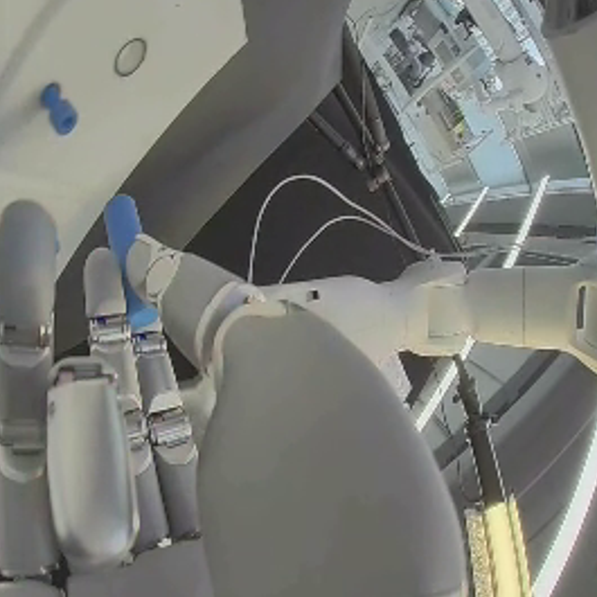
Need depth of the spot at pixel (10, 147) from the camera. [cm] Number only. 10.3
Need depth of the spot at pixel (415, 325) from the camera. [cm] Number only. 42.4
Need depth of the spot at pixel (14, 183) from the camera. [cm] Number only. 12.0
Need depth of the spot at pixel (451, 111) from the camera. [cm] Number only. 296.2
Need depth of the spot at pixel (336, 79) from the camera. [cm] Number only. 57.4
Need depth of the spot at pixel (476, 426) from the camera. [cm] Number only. 59.0
